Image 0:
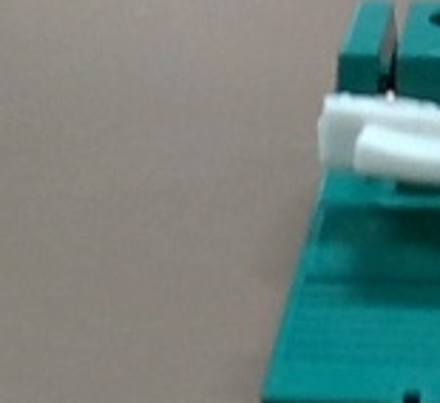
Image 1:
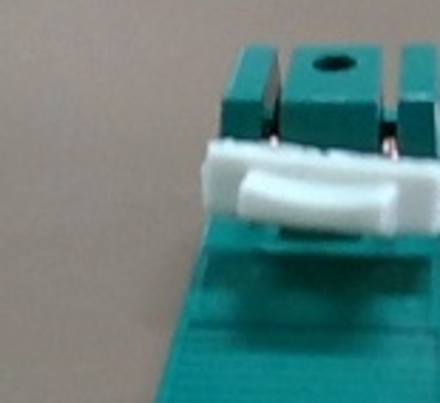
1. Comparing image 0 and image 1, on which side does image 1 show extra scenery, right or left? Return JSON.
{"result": "right"}
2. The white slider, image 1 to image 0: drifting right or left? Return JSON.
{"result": "right"}
